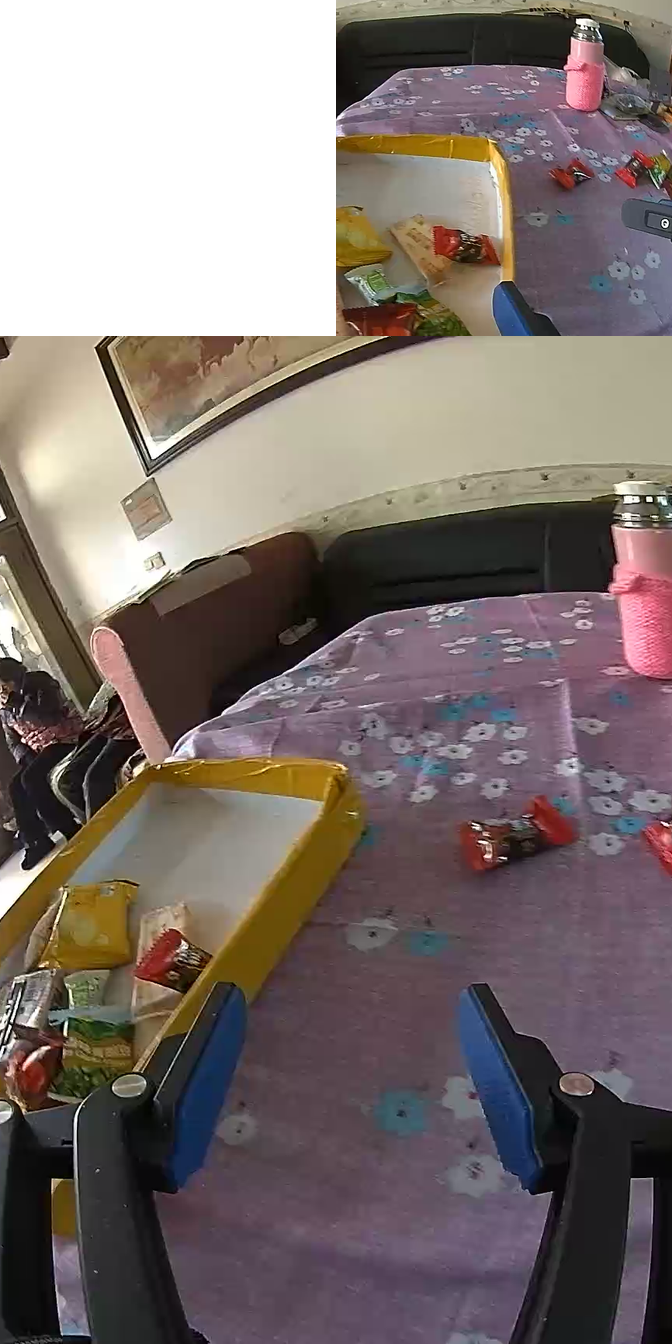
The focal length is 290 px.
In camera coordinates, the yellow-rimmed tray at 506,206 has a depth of 27.5 cm.
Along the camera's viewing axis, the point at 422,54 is 150.6 cm out.
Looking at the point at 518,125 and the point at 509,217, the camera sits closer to the point at 509,217.
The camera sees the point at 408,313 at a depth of 16.5 cm.
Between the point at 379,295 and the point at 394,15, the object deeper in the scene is the point at 394,15.
